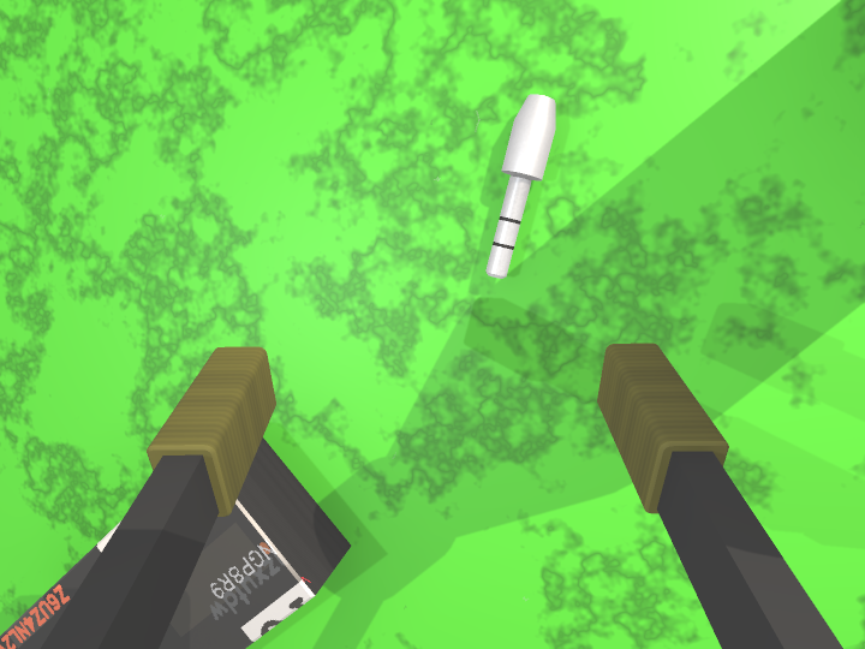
[request] How much more forward travel do the fingers need to be level with the plug?
[reply] 62 millimetres
[request] How much more forward travel do the fingers need to be level with the spot at pixel column 267, row 164?
[reply] 95 millimetres
[request] How much more forward travel do the fingers need to be level with the box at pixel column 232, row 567?
[reply] 22 millimetres
